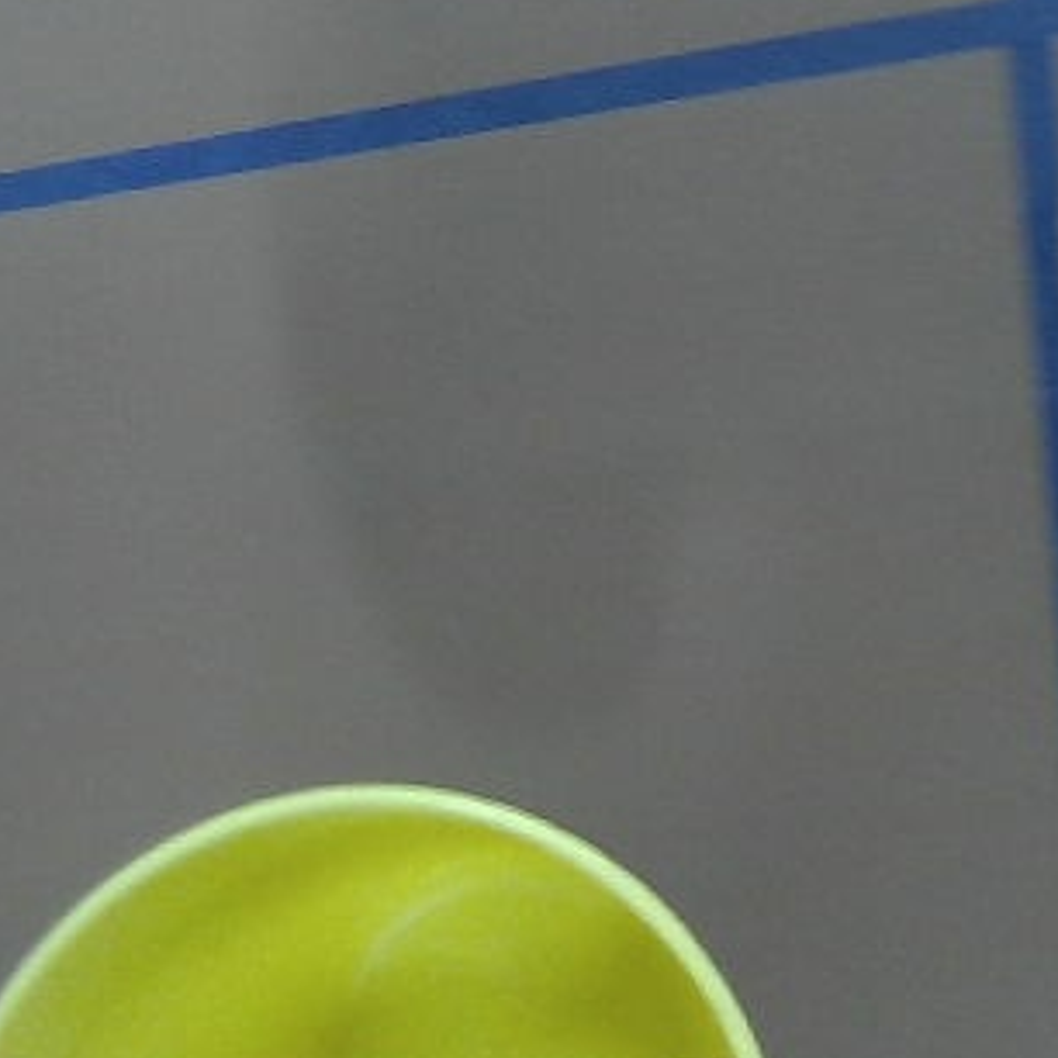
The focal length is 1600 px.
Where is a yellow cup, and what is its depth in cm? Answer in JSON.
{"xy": [340, 962], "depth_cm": 20.4}
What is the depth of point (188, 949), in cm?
18.8
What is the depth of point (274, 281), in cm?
36.8
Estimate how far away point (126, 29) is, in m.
0.384
